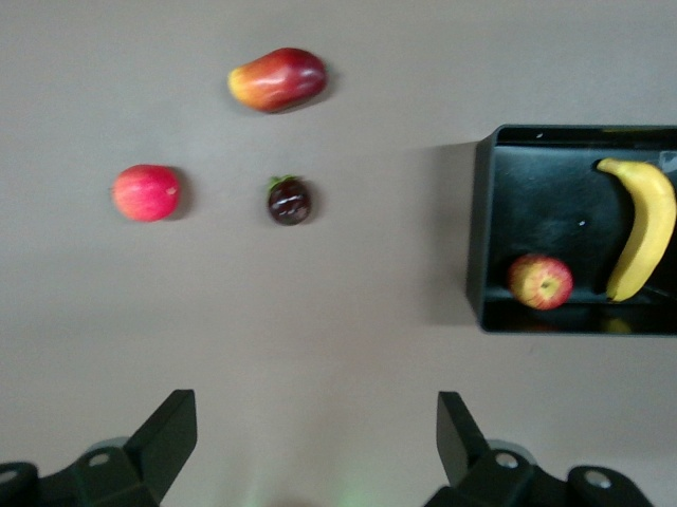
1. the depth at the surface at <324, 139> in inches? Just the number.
21.7
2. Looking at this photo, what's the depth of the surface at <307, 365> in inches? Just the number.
24.5
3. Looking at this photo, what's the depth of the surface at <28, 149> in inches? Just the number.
22.6
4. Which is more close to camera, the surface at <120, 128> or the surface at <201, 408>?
surface at <120, 128>
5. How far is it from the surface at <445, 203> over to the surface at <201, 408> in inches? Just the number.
19.3
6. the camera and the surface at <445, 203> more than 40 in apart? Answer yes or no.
No.
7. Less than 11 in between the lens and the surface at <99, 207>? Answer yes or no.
No.
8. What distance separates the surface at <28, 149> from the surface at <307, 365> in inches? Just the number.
19.9
